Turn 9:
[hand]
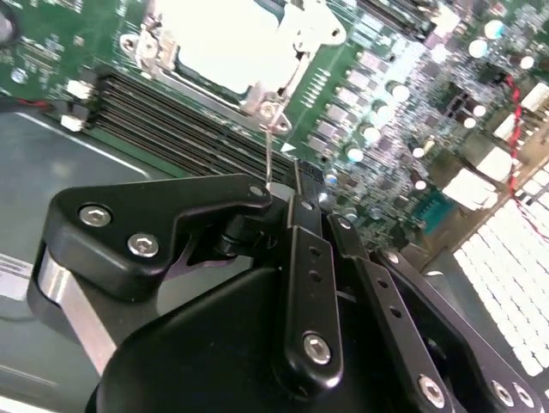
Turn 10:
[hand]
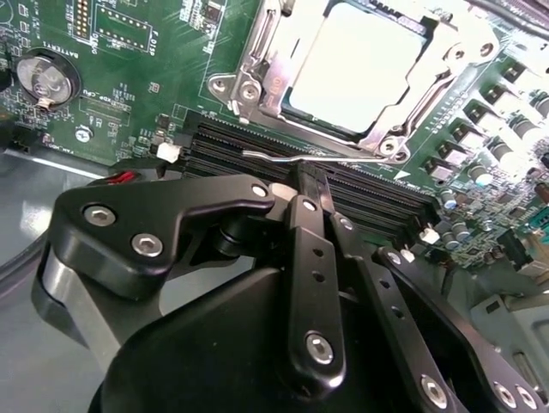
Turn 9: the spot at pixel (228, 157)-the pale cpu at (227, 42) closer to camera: the pale cpu at (227, 42)
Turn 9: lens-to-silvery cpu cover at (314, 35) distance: 16.9 cm
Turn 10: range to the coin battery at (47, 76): 13.5 cm
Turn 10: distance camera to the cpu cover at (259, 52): 12.8 cm
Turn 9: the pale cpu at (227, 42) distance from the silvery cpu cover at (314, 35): 4.4 cm
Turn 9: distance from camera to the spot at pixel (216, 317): 6.9 cm
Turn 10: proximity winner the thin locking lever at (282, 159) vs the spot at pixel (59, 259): the spot at pixel (59, 259)
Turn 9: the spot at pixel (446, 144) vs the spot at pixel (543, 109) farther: the spot at pixel (446, 144)
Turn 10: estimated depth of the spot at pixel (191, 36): 13.1 cm
